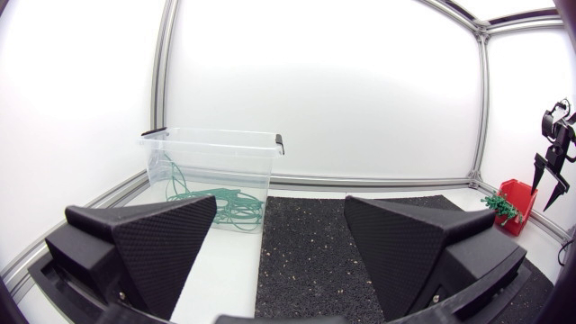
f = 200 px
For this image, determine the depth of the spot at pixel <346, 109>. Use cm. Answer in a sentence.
The spot at pixel <346, 109> appears at a camera distance of 60.6 cm.

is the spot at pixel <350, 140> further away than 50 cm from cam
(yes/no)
Yes.

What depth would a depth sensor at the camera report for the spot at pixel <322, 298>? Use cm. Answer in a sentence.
The distance between the lens and the spot at pixel <322, 298> is 20.8 cm.

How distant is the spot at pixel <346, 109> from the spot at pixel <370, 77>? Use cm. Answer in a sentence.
The distance from the spot at pixel <370, 77> to the spot at pixel <346, 109> is 13.5 cm.

